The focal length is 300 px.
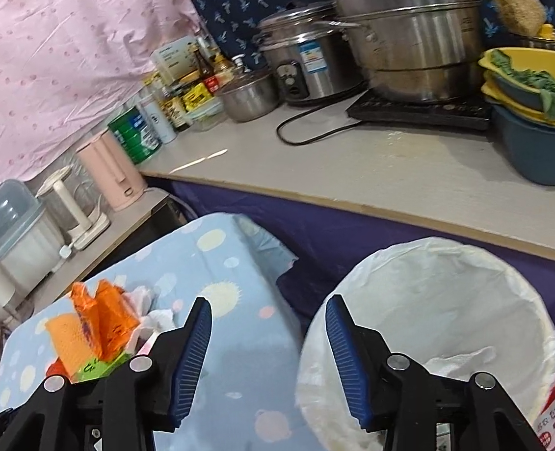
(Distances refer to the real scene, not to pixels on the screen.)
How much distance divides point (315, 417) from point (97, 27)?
1265 millimetres

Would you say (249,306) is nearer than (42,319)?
Yes

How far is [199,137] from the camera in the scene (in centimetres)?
91.7

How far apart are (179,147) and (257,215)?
37.5 centimetres

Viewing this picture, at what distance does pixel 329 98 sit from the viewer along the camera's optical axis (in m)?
0.714

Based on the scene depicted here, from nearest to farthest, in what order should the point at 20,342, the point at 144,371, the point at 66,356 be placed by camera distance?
the point at 144,371 < the point at 66,356 < the point at 20,342

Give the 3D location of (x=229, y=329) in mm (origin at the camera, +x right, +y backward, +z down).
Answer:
(-59, -359, 129)

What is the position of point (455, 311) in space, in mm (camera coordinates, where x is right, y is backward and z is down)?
(232, -336, 111)

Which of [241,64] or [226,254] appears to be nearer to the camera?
[226,254]

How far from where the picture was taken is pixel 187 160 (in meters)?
0.788

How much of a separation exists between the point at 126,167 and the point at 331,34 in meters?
0.691

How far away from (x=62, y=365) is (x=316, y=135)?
2.066 ft

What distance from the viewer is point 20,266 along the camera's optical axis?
0.629 metres

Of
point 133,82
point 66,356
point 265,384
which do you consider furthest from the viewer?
point 133,82

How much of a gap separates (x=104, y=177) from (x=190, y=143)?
0.290 metres

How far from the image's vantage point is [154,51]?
1022 mm

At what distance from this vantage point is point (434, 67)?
0.394 metres

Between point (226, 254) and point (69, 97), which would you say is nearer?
point (226, 254)

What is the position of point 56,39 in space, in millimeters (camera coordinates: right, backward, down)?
(-753, -686, -649)

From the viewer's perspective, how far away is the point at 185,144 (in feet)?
3.023

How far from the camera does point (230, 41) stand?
3.637ft

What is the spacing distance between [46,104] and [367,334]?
113.6 cm

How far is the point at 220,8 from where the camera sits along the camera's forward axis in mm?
975
